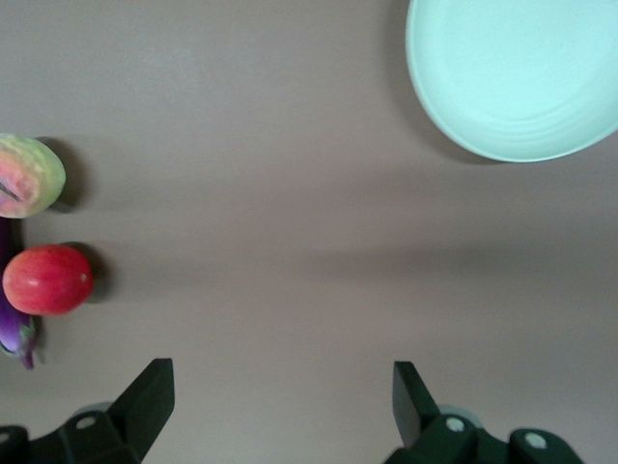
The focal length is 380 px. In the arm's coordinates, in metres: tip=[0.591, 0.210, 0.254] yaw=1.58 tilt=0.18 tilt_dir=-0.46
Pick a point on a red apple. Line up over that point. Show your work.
Red apple: at (48, 277)
Going straight down, the gripper lands at: (317, 226)
Offset right in the image ≈ -0.273 m
Offset up in the image ≈ -0.040 m
Image right, in the arm's axes = (cos(yaw), sin(yaw)) = (cos(1.58), sin(1.58)) = (-0.009, 1.000)
Image up, in the arm's axes = (-sin(yaw), cos(yaw)) = (-1.000, -0.009)
Move = offset right · image right + offset up · image up = -0.273 · (-0.009, 1.000) + (-0.040) · (-1.000, -0.009) = (0.042, -0.273) m
Goal = tip + move = (0.591, 0.210) + (0.042, -0.273) = (0.633, -0.063) m
Length of the move = √(0.042² + (-0.273)²) = 0.276 m
Lined up before the move (within 0.02 m)? 0.276 ≥ 0.02, so no
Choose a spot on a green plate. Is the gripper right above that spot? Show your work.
Green plate: at (516, 76)
Going straight down, the gripper lands at: (317, 226)
Offset right in the image ≈ 0.187 m
Offset up in the image ≈ 0.146 m
Image right, in the arm's axes = (cos(yaw), sin(yaw)) = (cos(1.58), sin(1.58)) = (-0.009, 1.000)
Image up, in the arm's axes = (-sin(yaw), cos(yaw)) = (-1.000, -0.009)
Move = offset right · image right + offset up · image up = 0.187 · (-0.009, 1.000) + 0.146 · (-1.000, -0.009) = (-0.148, 0.186) m
Goal = tip + move = (0.591, 0.210) + (-0.148, 0.186) = (0.443, 0.396) m
Length of the move = √((-0.148)² + 0.186²) = 0.238 m
Lined up (within 0.02 m)? 0.238 ≥ 0.02, so no
